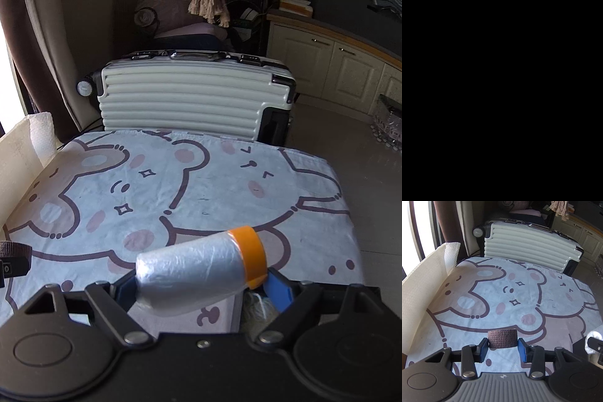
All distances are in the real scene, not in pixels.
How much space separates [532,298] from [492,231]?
0.342m

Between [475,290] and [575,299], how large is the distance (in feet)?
1.388

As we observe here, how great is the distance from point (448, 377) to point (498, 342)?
0.092m

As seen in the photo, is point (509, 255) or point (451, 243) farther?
point (509, 255)

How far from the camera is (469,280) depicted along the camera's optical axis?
0.449 m

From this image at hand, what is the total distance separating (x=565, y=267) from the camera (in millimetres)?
519

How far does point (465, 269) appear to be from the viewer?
19.52 inches

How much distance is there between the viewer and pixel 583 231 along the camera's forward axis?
2.965 feet

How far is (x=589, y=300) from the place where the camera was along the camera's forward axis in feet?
1.488

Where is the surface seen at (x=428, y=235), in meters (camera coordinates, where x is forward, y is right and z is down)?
(0.409, -0.358, -0.333)

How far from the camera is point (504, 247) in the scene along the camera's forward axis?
507 mm

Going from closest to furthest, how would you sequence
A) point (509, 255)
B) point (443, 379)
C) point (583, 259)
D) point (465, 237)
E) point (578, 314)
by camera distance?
1. point (443, 379)
2. point (578, 314)
3. point (465, 237)
4. point (509, 255)
5. point (583, 259)

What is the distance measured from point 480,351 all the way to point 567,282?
547 millimetres

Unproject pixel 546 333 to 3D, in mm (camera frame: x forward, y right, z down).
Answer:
(326, 137, 96)

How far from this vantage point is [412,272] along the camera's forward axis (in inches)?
10.22

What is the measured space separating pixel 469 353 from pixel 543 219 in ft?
2.559

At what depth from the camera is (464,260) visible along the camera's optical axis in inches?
21.70

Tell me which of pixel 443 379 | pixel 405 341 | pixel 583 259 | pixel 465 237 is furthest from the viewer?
pixel 583 259

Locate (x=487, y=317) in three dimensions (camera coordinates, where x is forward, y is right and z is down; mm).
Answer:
(346, -46, 49)

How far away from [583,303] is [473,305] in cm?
47.0

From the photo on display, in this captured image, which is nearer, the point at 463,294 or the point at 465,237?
the point at 463,294

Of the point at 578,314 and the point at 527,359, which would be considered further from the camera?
the point at 578,314

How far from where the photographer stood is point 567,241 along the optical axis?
0.429 metres
